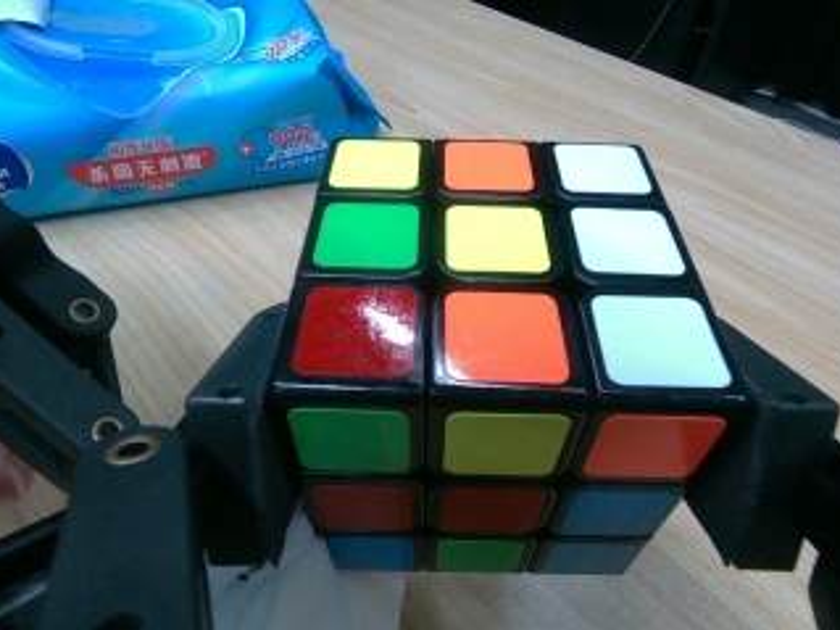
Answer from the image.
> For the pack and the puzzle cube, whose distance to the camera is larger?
The pack.
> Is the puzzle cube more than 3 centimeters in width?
Yes.
